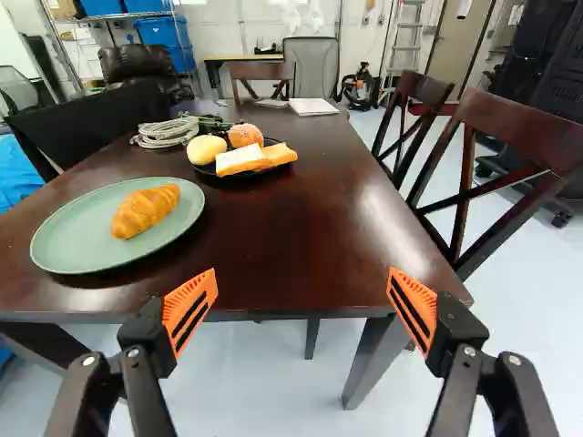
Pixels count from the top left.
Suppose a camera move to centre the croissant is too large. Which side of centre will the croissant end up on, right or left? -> Right.
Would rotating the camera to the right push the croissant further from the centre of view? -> Yes.
